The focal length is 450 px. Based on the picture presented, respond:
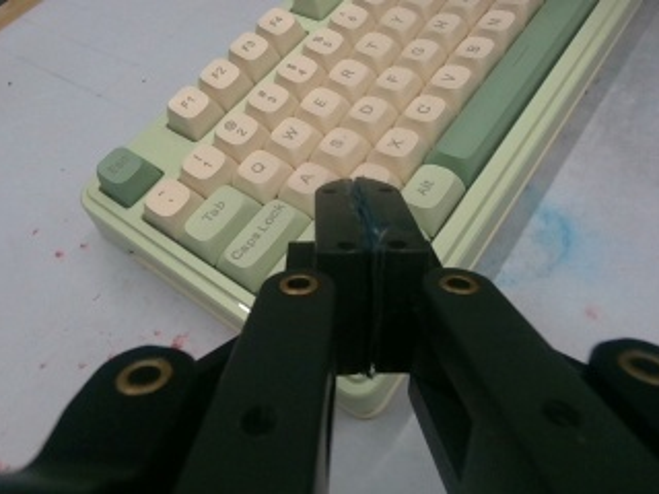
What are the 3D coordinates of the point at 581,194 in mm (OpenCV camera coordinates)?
(94, -20, 166)

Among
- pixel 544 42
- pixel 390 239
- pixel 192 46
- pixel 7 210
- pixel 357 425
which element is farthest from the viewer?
pixel 192 46

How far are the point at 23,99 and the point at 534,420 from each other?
1.098 feet

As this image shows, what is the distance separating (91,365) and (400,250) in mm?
141

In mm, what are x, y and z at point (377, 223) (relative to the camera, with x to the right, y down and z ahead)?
(10, -5, 95)

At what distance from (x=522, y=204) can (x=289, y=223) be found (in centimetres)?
8.9

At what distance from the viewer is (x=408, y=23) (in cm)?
19.1

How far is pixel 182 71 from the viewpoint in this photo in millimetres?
262

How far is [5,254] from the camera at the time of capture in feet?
0.688

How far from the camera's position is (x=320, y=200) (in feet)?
0.354

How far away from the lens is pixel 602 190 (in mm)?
165

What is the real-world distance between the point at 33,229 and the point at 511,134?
0.714 feet

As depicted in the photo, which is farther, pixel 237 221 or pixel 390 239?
pixel 237 221

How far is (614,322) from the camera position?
14.0cm

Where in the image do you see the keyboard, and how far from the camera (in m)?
(336, 114), 0.173 m

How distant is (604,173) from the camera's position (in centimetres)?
16.9

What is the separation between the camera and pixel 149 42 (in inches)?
11.29

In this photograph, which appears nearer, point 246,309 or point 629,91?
point 246,309
